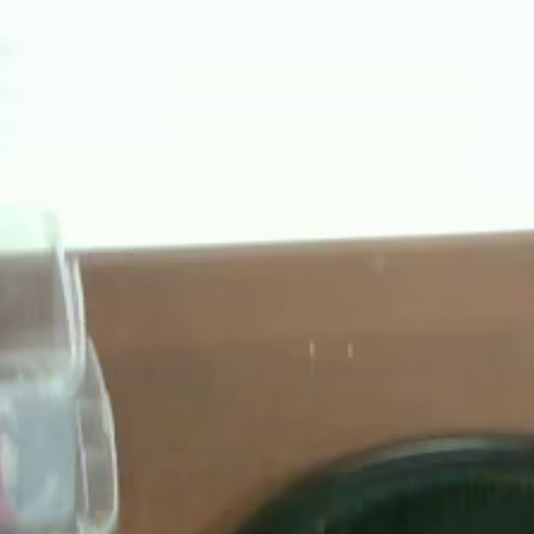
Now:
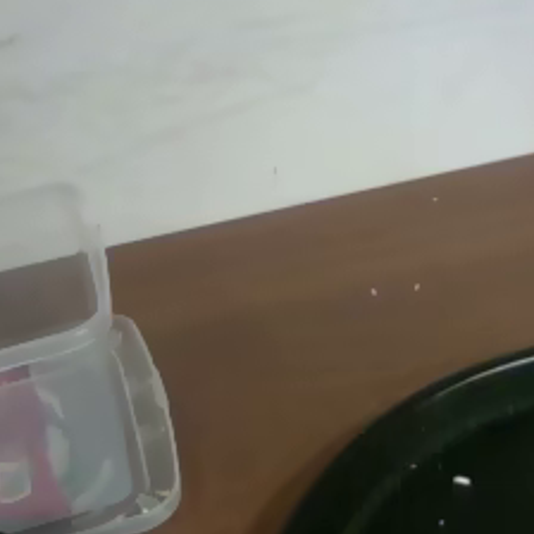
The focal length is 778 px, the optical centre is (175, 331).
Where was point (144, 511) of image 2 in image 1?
[81, 530]
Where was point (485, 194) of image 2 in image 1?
[423, 267]
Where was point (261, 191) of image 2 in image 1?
[223, 226]
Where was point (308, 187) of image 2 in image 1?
[267, 229]
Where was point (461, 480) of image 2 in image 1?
out of view
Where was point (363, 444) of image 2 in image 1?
[282, 502]
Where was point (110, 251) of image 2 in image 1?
[74, 258]
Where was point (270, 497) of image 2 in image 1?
[194, 533]
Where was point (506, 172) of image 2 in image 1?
[445, 249]
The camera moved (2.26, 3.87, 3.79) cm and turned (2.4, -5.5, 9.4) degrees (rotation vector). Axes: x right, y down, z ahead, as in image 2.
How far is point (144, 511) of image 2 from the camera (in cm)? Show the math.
Match in image 1: (81, 530)
Lens distortion: small
With the camera's turn undone = (81, 530) rotated by (-2.4, 5.5, -9.4) degrees = (192, 571)
Shift in y = 571 - 511 = 60 px
Pixels from centre = 571 - 331 = 240 px
Depth = (focal length × move down - pixels from centre × move ahead) / shift = (778 × 3.87 - 240 × 3.79) / 60 = (3010.86 - 909.6) / 60 = 2101.26 / 60 = 35.0 cm
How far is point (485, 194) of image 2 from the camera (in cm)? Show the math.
Match in image 1: (423, 267)
Lens distortion: small
With the camera's turn undone = (423, 267) rotated by (-2.4, 5.5, -9.4) degrees = (495, 251)
Shift in y = 251 - 194 = 57 px
Pixels from centre = 251 - 331 = -80 px
Depth = (focal length × move down - pixels from centre × move ahead) / shift = (778 × 3.87 - (-80) × 3.79) / 57 = (3010.86 - (-303.2)) / 57 = 3314.06 / 57 = 58.1 cm
